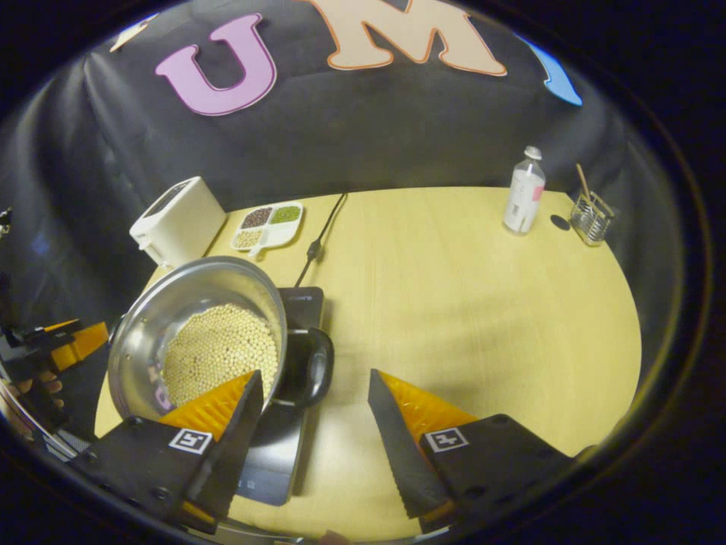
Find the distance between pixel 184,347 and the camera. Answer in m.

Around 0.232 metres

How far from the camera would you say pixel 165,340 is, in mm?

Around 234 millimetres

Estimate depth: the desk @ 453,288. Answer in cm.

Around 34.3 centimetres

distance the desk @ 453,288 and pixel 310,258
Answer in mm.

Around 227 millimetres

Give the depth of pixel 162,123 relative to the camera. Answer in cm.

Around 30.9 centimetres

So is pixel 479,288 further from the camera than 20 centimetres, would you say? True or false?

True

